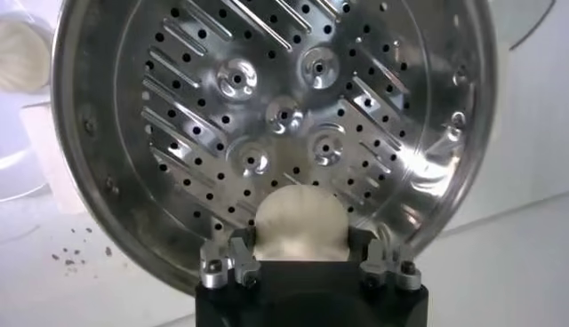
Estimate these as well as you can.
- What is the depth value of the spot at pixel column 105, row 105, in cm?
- Roughly 22.5 cm.
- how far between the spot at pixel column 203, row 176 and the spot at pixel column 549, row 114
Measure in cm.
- Roughly 58.1 cm.
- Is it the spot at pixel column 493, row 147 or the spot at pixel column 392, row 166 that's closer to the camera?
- The spot at pixel column 392, row 166.
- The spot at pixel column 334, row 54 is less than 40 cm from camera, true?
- Yes.
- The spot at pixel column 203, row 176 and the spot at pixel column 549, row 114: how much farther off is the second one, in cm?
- Roughly 22.4 cm.
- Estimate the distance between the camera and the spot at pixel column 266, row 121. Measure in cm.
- Roughly 26.3 cm.
